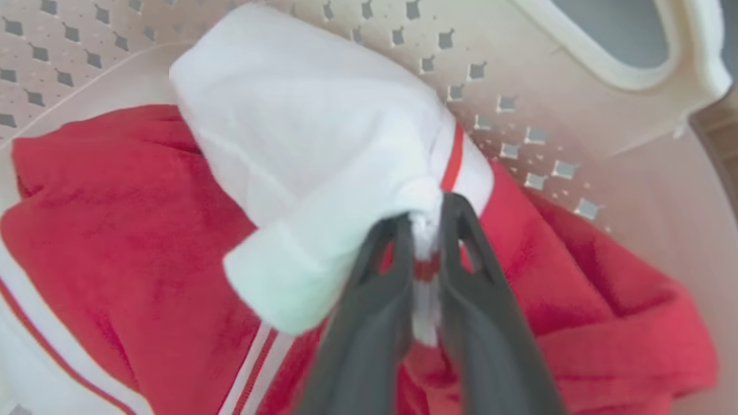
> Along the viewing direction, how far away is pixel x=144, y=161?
About 7.6 in.
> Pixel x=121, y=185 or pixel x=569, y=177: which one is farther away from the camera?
Pixel x=121, y=185.
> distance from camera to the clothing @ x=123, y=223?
About 7.7 in.
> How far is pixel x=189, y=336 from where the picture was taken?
About 7.7 in.
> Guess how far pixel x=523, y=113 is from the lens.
About 5.7 in.
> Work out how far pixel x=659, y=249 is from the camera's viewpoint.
About 4.8 in.
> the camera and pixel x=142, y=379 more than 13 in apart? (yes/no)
No.
